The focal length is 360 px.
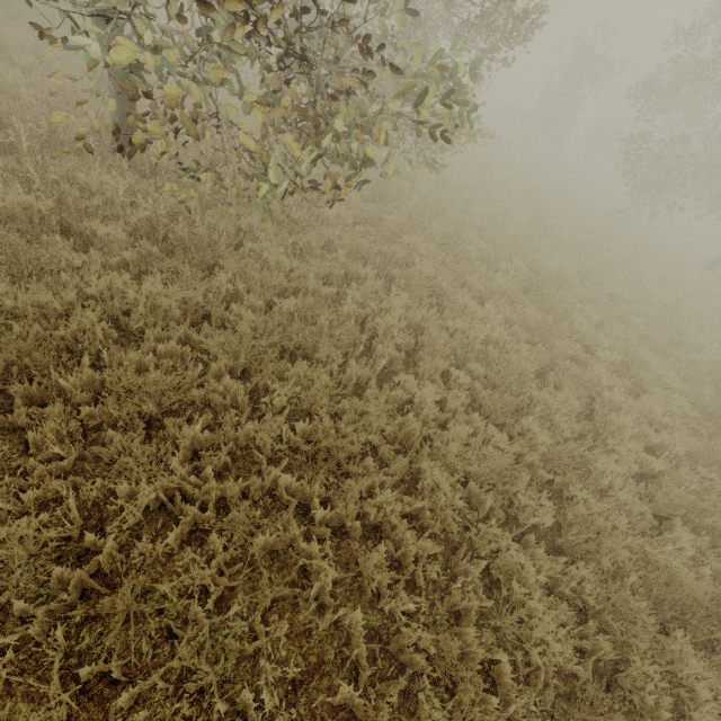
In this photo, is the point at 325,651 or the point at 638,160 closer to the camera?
the point at 325,651

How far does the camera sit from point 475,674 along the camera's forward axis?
2.95m

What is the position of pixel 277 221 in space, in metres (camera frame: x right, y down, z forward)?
(-1.74, -2.93, 7.58)

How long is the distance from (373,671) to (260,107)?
5.09 m

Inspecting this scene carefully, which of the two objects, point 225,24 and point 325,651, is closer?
point 325,651

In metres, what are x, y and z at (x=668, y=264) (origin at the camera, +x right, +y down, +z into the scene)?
(11.85, -3.70, 13.86)

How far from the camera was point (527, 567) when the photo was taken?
11.8 ft

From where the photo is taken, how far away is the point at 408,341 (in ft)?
19.5

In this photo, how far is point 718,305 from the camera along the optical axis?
38.7 ft

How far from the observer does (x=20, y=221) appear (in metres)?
4.88

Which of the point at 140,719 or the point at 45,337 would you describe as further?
the point at 45,337

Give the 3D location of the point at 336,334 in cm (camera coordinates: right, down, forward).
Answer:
(-35, -38, 521)

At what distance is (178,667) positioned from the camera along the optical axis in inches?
104

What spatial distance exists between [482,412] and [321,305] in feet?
9.87

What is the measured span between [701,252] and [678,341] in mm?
14029

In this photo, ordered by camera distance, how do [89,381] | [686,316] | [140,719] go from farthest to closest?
[686,316]
[89,381]
[140,719]

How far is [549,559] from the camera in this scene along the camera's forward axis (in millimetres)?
3957

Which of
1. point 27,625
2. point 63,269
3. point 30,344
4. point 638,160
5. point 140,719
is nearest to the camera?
point 140,719

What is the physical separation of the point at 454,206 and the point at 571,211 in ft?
25.7

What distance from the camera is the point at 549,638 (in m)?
2.96

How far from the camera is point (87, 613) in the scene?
106 inches

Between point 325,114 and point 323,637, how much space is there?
206 inches

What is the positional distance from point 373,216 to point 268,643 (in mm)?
7964
